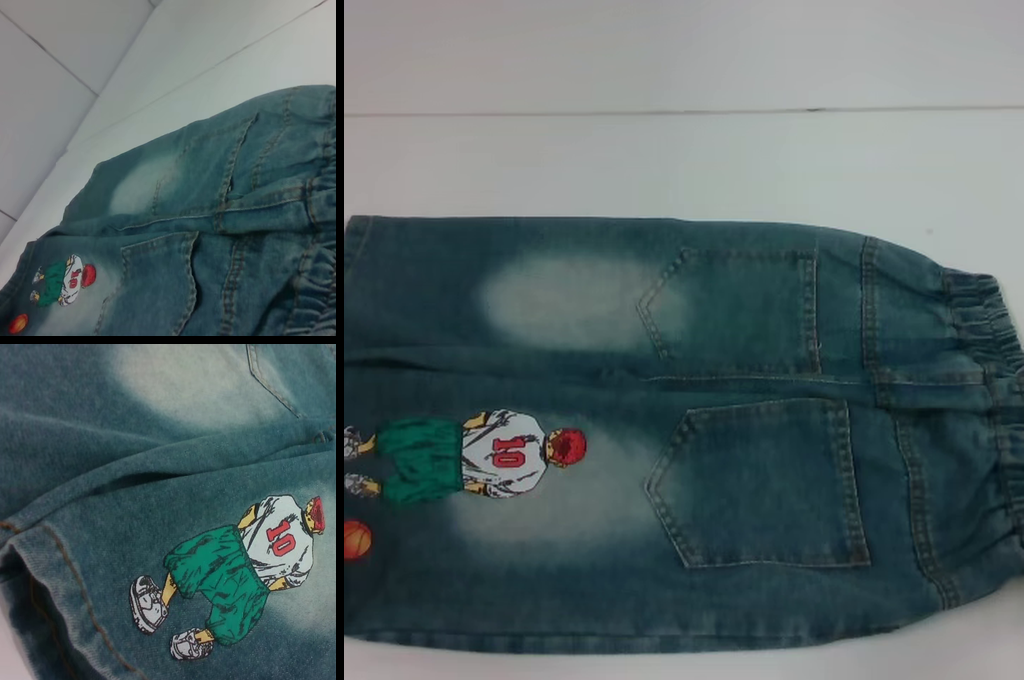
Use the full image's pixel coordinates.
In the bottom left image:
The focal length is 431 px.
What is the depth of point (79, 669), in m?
0.179
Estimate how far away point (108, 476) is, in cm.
20.5
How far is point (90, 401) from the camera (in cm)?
25.5
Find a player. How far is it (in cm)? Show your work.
Pixel: (237, 578)
Endpoints: (211, 530), (258, 618)
Size in pixels = √((258 - 211)² + (618 - 530)²) = 100 px
Physical size ≈ 5.6 cm
Distance = focal length × physical size / size in pixels = 431 × 5.6 / 100 = 24.1 cm
